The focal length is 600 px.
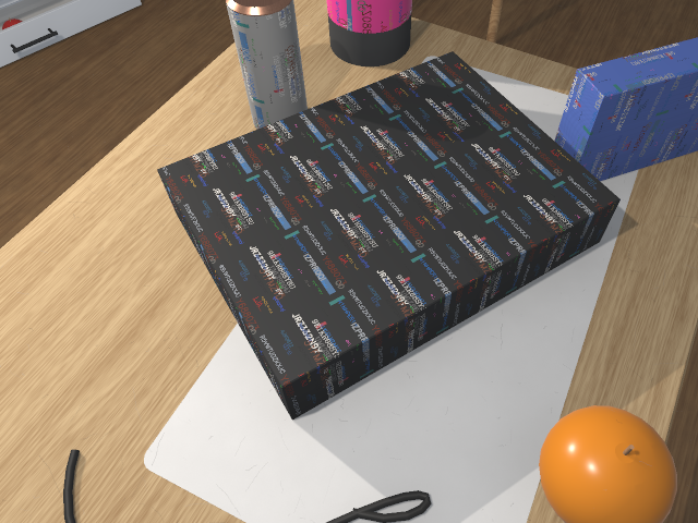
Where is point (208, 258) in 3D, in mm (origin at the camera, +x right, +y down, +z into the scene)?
(-98, -2, 427)

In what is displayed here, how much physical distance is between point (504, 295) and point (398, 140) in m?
0.15

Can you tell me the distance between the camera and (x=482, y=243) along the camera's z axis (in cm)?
42.4

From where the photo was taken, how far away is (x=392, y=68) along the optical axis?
0.63 m

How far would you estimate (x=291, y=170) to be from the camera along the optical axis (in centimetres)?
47.3

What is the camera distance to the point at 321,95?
609mm

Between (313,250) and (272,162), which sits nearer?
(313,250)

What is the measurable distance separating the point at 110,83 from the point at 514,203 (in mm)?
1607

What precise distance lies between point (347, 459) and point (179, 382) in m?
0.13

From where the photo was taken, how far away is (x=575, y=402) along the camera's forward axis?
1.343 ft

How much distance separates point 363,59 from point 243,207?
0.855ft

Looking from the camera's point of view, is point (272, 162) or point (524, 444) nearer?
point (524, 444)

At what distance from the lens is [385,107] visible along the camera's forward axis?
1.678 feet

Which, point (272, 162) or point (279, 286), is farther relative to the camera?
point (272, 162)

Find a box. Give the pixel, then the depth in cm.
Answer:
(381, 222), 43.9 cm

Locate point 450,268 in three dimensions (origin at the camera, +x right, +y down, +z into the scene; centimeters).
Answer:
(7.1, 0.5, 41.2)

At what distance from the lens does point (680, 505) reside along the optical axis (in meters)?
1.02

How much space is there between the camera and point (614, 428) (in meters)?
0.33
